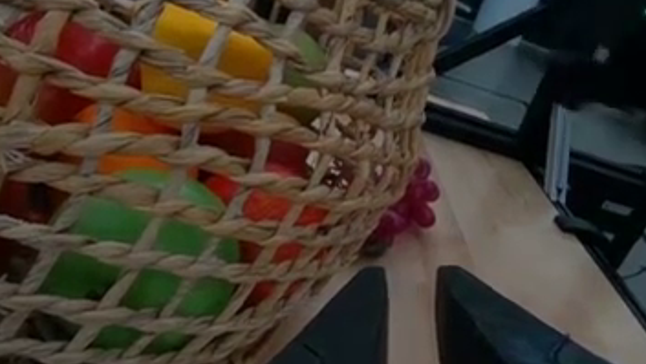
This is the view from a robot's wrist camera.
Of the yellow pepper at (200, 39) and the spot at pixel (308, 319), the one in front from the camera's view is the yellow pepper at (200, 39).
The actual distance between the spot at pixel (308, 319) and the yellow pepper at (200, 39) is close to nineteen centimetres.
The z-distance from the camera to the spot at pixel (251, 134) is twenty-two centimetres.
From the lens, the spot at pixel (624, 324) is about forty-six centimetres away.
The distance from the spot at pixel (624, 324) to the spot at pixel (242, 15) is forty-one centimetres.
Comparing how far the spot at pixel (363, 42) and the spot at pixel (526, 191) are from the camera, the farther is the spot at pixel (526, 191).
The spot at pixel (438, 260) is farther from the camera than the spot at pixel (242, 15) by twenty-five centimetres.
